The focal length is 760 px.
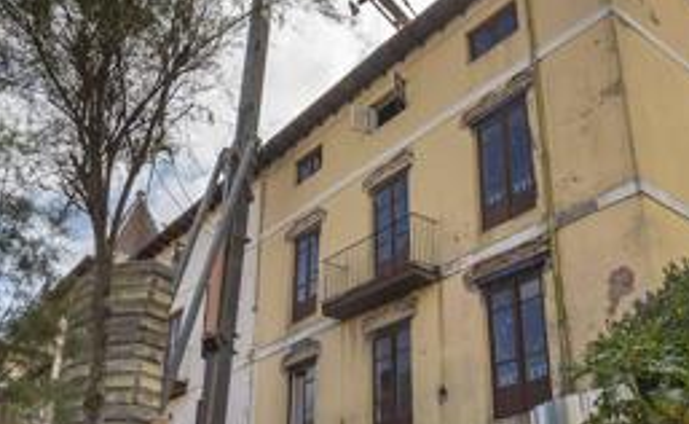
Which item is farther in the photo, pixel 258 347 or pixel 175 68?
pixel 258 347

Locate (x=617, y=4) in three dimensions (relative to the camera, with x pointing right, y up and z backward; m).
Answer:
(4.78, 3.55, -14.22)

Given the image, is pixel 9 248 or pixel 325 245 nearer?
pixel 9 248

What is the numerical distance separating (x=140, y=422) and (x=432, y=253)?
8.10 metres

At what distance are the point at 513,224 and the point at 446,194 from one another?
2.12 metres

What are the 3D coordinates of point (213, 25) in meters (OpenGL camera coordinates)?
(-0.90, 1.23, -5.36)

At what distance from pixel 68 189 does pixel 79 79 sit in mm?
780

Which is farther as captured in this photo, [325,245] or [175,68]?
[325,245]

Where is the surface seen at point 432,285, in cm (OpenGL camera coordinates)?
(174, -151, -1514)

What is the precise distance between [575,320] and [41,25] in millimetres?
9563

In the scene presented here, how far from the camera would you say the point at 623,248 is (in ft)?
39.3

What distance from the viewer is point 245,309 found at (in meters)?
20.4

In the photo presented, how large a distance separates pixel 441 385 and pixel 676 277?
518cm

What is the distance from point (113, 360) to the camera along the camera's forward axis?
19.1 meters

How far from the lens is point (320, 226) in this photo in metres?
19.1

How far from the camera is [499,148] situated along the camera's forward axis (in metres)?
15.2

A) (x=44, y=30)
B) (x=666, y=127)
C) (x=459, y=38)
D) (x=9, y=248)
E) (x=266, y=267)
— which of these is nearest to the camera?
(x=44, y=30)

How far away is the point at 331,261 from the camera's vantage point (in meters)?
17.7

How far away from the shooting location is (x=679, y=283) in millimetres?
9900

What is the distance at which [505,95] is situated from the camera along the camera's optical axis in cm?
1534

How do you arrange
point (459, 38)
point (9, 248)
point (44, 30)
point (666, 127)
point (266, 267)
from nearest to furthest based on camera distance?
point (44, 30) → point (9, 248) → point (666, 127) → point (459, 38) → point (266, 267)

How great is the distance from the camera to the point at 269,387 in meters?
18.2

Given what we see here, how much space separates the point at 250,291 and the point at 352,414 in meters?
6.00
